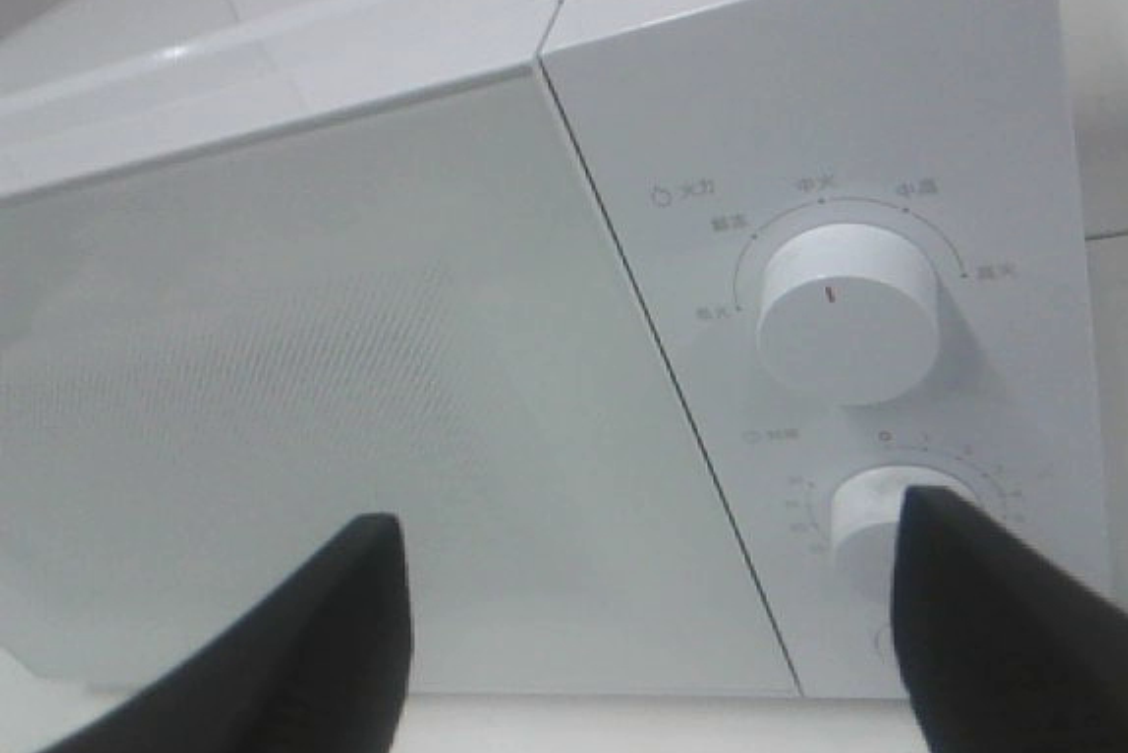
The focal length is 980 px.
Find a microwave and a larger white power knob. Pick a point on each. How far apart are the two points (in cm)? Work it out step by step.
Microwave: pixel (618, 236), depth: about 21.1 cm
Larger white power knob: pixel (849, 299), depth: about 19.4 cm
Gap in the image plane: about 4.8 cm
Depth gap = 21.1 - 19.4 = 1.7 cm
Total distance = sqrt(gap in the image plane^2 + depth gap^2) = sqrt(4.8^2 + 1.7^2) = 5.1 cm
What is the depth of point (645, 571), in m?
0.287
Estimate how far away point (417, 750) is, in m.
0.368
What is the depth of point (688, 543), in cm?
27.5
